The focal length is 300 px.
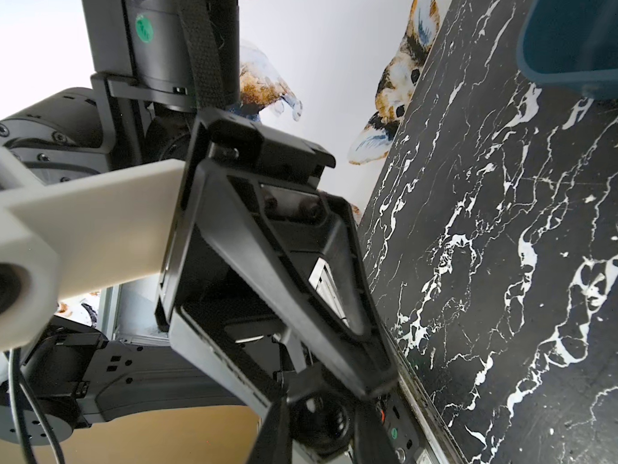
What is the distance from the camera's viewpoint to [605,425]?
181mm

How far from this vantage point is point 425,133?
0.447 m

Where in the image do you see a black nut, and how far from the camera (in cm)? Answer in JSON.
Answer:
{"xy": [320, 420], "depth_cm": 8.5}

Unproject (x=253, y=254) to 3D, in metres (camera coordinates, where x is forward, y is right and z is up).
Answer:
(0.102, -0.018, -0.007)

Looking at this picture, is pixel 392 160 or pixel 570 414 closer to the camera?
pixel 570 414

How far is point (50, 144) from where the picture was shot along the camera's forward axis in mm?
183

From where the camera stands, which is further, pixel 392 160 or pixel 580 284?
pixel 392 160

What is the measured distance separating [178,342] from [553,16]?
338 millimetres

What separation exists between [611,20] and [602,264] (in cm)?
18.8

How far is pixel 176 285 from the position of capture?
123 mm

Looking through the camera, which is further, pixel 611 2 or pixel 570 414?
pixel 611 2

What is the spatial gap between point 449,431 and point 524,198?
0.220 metres

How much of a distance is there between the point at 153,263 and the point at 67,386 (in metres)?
0.265

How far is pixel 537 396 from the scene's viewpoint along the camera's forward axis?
0.221 meters

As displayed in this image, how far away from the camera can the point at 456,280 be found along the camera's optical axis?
12.70 inches

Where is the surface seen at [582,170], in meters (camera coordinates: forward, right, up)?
(0.231, 0.219, 0.045)

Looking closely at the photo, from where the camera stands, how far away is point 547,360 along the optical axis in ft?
0.723

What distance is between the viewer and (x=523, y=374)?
234 mm
